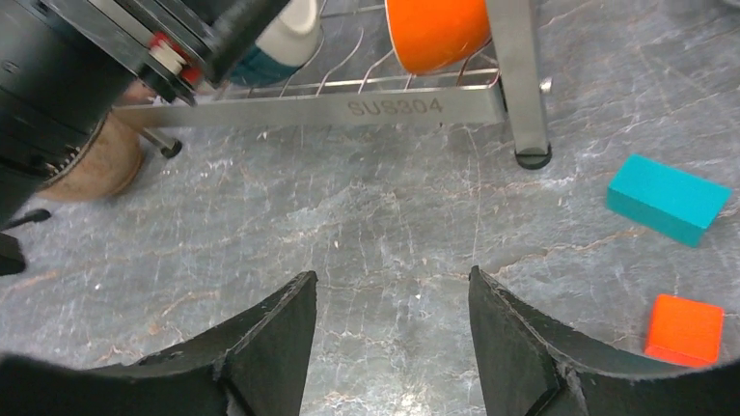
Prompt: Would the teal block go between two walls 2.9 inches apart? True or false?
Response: true

